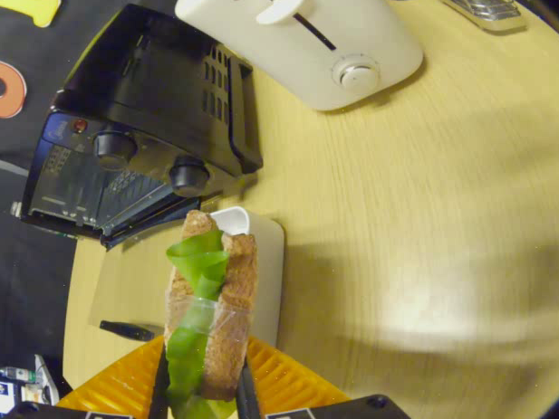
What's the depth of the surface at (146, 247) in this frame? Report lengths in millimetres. 386 millimetres.
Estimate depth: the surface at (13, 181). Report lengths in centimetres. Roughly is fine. 87 centimetres.
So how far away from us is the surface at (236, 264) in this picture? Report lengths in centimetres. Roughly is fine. 12 centimetres.
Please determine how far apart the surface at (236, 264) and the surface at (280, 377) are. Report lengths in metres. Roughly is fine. 0.06 metres.
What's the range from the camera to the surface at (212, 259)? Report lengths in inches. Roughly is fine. 4 inches.
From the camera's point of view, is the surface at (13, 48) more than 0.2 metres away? Yep.
